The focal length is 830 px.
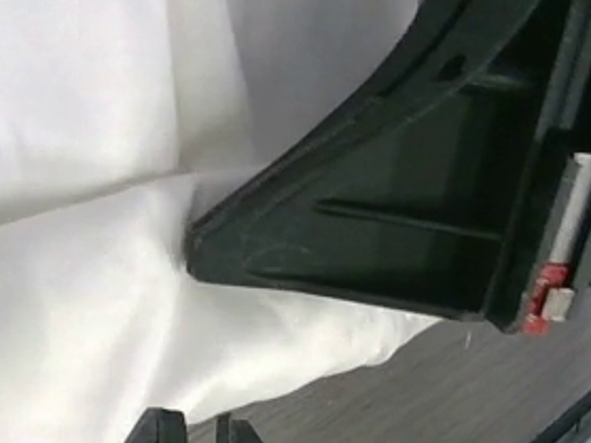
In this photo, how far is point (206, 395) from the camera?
0.236m

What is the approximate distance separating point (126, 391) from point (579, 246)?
0.399ft

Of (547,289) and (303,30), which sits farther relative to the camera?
(303,30)

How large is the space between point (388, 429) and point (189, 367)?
16.7cm

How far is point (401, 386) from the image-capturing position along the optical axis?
0.375 metres

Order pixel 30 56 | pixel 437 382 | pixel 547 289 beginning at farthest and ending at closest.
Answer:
1. pixel 437 382
2. pixel 547 289
3. pixel 30 56

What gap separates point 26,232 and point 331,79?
0.128 metres

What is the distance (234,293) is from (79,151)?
6.5cm

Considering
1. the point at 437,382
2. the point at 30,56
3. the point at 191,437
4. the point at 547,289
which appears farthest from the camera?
the point at 437,382

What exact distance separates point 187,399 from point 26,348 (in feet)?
0.184

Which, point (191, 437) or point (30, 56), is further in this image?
point (191, 437)

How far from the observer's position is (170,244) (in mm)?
222

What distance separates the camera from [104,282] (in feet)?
0.678

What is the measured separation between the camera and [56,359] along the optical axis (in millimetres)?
196

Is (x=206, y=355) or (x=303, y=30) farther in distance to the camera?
(x=303, y=30)

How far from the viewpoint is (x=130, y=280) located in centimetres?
21.2

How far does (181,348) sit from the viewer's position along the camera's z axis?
230 mm

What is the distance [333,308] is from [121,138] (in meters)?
0.097

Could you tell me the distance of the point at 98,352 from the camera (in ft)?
0.674

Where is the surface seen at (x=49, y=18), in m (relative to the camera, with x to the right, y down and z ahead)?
(-0.057, -0.047, 0.196)

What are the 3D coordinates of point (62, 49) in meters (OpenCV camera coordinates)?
(-0.056, -0.041, 0.200)

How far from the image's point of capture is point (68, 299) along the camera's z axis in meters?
0.199

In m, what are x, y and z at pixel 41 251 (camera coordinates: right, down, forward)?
(-0.061, 0.007, 0.196)
